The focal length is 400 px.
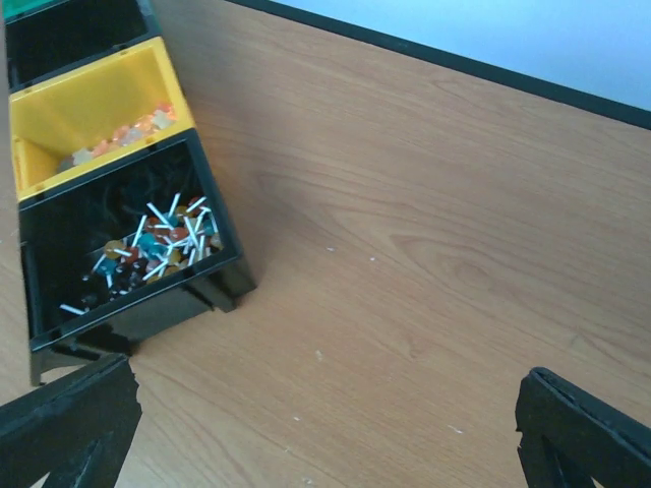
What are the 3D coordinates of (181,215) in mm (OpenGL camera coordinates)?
(-125, 24, -345)

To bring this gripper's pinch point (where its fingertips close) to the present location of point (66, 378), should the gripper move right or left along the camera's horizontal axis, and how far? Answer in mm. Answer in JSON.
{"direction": "left", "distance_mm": 51}

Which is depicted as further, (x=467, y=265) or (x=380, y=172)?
(x=380, y=172)

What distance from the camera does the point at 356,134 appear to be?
376 millimetres

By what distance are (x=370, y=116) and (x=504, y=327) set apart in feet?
0.735

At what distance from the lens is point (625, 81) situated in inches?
13.97

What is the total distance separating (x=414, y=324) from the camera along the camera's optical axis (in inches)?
11.55

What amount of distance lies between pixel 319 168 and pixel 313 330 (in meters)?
0.149

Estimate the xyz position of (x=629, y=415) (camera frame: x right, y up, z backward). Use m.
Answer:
(0.193, -0.110, -0.252)

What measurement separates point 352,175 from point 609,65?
0.249 m

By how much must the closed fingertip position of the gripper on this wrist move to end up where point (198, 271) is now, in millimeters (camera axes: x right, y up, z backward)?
(-80, 16, -152)

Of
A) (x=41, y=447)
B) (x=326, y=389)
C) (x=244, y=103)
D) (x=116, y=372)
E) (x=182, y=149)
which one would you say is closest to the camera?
(x=41, y=447)

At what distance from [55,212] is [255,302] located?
167 mm

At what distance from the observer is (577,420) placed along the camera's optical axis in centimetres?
7.1

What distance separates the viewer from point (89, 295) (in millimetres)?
325

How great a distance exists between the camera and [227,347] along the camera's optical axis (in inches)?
12.03

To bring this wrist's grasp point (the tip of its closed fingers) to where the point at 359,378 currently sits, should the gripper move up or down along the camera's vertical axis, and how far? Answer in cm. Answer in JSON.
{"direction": "down", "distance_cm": 6.2}

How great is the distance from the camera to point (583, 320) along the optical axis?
279mm

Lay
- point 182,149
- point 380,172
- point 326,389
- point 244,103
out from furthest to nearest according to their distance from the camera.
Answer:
point 244,103
point 380,172
point 182,149
point 326,389

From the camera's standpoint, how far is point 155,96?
386mm

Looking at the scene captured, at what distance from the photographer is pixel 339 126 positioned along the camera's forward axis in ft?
1.255

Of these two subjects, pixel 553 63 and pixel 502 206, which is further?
pixel 553 63

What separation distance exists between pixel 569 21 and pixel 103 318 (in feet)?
1.410

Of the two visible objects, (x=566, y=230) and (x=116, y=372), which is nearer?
(x=116, y=372)

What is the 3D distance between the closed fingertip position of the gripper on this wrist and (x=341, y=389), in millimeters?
199

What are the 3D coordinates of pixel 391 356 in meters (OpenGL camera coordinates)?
(0.047, -0.081, -0.286)
